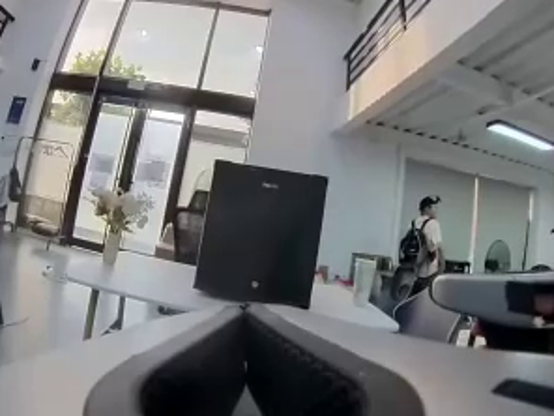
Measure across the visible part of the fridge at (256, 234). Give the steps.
Real size ~ 40.0 cm
Edges: (205, 227), (318, 244)
Size in the image = sqrt((318 - 205)**2 + (244 - 227)**2) = 114 px
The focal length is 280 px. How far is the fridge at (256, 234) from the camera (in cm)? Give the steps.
Distance from the camera = focal length * real size / size in the image = 280 * 40.0 / 114 = 98.2 cm
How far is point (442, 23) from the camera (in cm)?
173.1
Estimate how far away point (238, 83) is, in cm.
442.1
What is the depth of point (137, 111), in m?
4.243
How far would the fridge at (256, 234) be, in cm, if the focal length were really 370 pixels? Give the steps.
Distance from the camera = focal length * real size / size in the image = 370 * 40.0 / 114 = 129.8 cm
